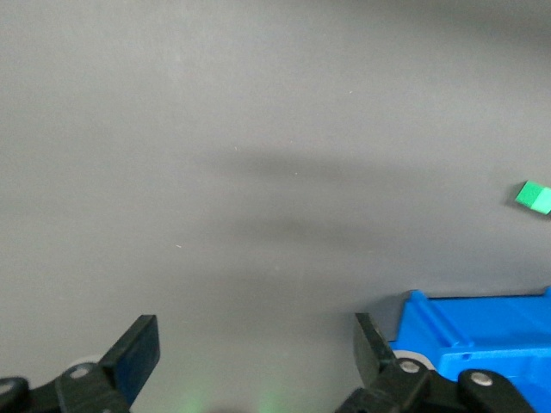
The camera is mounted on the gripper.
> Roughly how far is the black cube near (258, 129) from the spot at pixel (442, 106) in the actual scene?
no black cube in view
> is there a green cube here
yep
